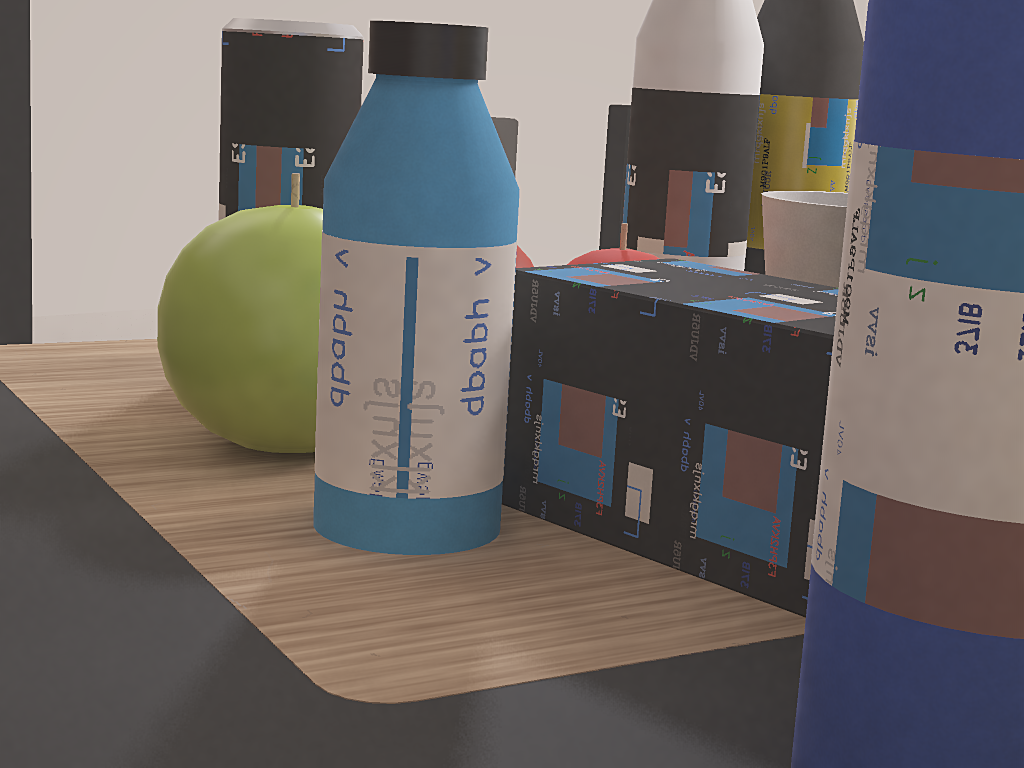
Question: Which sits in front relative to the camera, the spot at (633, 253) or the bottle at (416, 304)? Use a full sentence.
Answer: Comparing the spot at (633, 253) with the bottle at (416, 304), the nearer to the camera is the bottle at (416, 304).

Question: Tell me the distance between the camera and the spot at (495, 167). Use a full sentence.
Answer: In camera coordinates, the spot at (495, 167) has a depth of 38.7 cm.

Question: Am I right that the spot at (45, 765) is closer to the camera than the spot at (798, 88), or not?
Answer: Yes.

